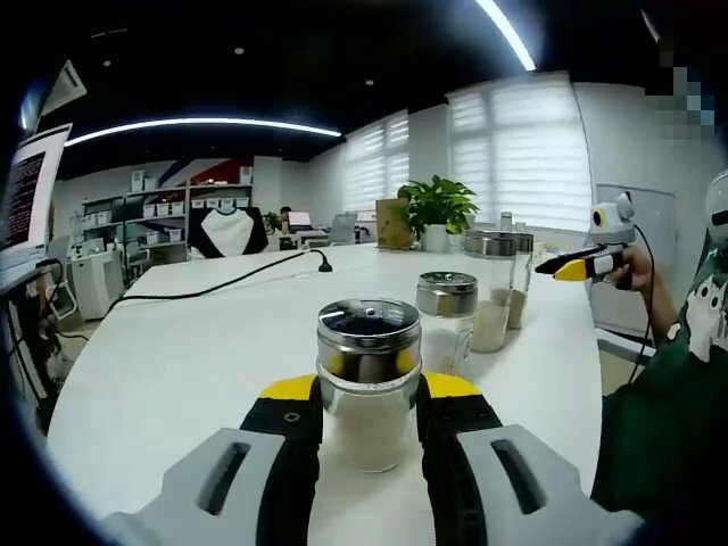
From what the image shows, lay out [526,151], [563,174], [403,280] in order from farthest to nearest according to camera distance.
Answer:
[526,151] → [563,174] → [403,280]

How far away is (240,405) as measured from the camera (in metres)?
0.136

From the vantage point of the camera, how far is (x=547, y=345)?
0.691 ft

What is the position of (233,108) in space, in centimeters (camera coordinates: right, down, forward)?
(-206.2, -241.8, 252.4)

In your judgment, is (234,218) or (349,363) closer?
(349,363)

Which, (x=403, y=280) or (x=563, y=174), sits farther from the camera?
(x=563, y=174)

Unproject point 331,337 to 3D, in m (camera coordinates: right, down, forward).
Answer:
(-0.015, 0.024, 0.085)

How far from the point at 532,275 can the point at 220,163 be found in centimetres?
537.7

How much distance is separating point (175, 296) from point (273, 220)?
116.70 inches

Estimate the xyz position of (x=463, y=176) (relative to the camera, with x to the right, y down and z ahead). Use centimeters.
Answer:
(106.8, -109.2, 250.3)

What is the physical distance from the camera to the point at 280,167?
15.628 ft

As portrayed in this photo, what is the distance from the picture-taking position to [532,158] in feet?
6.028

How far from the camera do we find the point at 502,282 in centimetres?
20.3

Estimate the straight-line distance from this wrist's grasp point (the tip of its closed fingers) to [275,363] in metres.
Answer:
0.120

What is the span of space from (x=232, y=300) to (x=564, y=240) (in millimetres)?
2532

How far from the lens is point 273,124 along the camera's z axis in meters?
3.026

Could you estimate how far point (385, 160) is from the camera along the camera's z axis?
136.83 inches

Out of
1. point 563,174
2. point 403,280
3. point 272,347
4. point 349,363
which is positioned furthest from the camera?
point 563,174

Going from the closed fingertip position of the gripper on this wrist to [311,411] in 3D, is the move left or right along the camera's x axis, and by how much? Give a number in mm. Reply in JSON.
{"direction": "left", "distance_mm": 21}

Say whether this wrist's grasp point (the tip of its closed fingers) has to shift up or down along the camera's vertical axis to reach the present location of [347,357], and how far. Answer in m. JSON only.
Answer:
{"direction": "up", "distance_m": 0.019}

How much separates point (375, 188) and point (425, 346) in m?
3.788

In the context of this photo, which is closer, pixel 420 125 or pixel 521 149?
pixel 521 149

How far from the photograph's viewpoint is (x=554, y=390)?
137 mm

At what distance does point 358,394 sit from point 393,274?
518 millimetres

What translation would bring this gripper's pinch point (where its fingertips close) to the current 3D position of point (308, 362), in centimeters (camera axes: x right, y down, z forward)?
(-5.6, 3.5, 8.3)

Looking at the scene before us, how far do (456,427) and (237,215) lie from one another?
1388mm

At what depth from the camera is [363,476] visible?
9.2 cm
